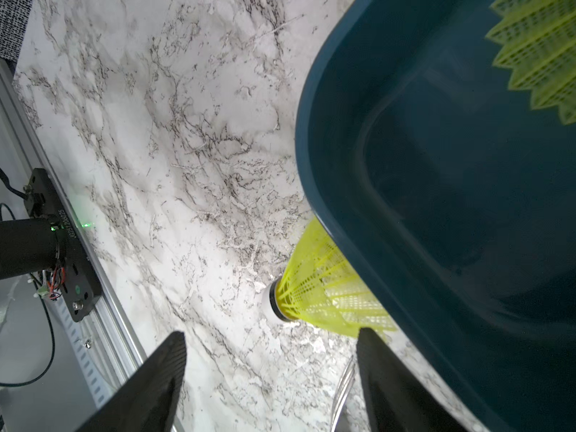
Which is at less depth: point (x=41, y=163) or point (x=420, y=123)? Answer in a sentence.
Answer: Point (x=420, y=123) is nearer.
I'm trying to tell which is farther from the camera, point (x=64, y=249) or point (x=205, y=247). Answer in a sentence.
Answer: I think point (x=64, y=249).
Quick one: depth of point (x=87, y=93)? Tell me briefly.
Answer: 0.262 m, roughly.
